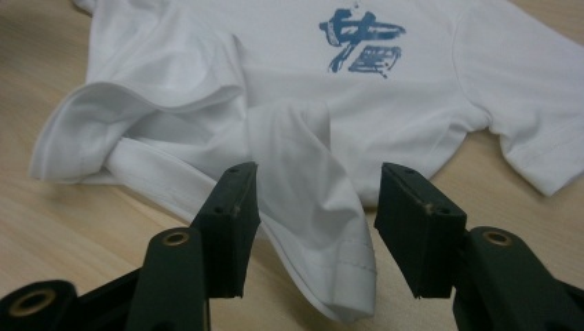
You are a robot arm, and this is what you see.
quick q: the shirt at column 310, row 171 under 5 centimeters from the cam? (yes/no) no
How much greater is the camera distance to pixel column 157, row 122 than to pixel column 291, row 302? approximately 2.8 centimeters
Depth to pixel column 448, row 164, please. approximately 15.9 centimeters
